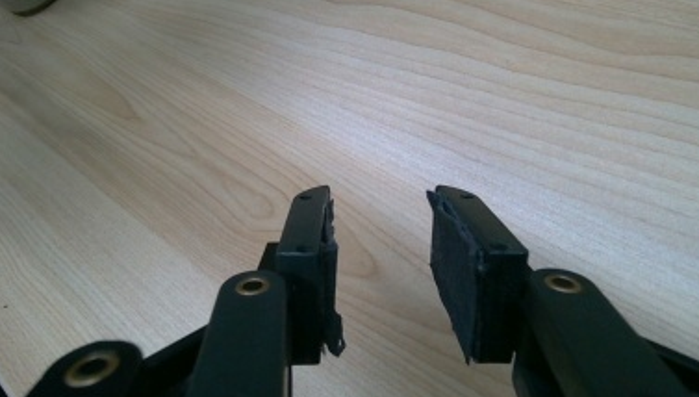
<question>Of pixel (208, 82) and pixel (555, 36), which sits deeper in the scene?</question>
<answer>Pixel (208, 82).</answer>
<question>How far does pixel (481, 358) lie from the point of view of this shot?</question>
<answer>About 8 cm.</answer>
<question>Pixel (17, 25) — depth?</question>
<answer>About 28 cm.</answer>
<question>Would you say pixel (673, 286) sits under 30 cm away from the camera? Reply YES or NO.</question>
<answer>YES.</answer>
